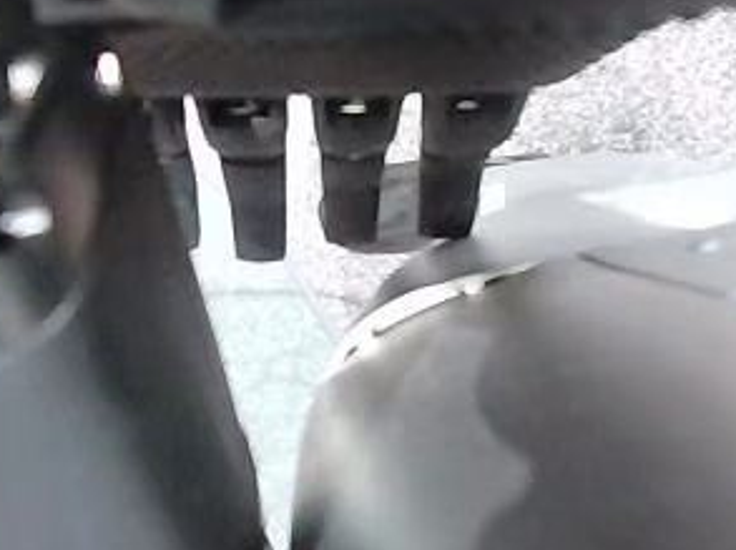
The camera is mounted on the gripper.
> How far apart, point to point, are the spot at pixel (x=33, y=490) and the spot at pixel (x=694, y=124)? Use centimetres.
56.9 centimeters
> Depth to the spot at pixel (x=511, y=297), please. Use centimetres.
11.4 centimeters
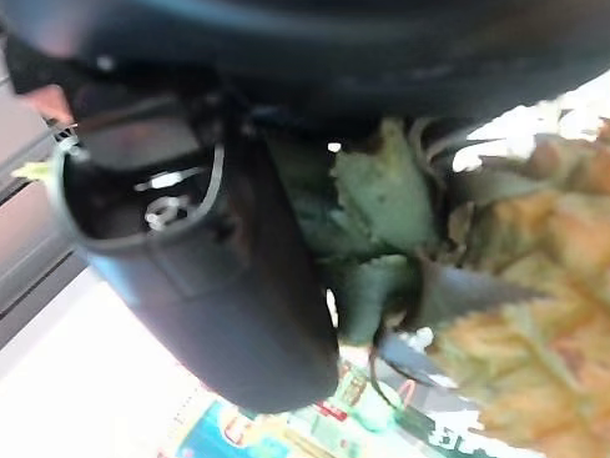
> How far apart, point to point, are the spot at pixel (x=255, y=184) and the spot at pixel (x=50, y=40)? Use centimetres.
3.1 centimeters
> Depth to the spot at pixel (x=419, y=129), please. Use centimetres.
6.5 centimeters
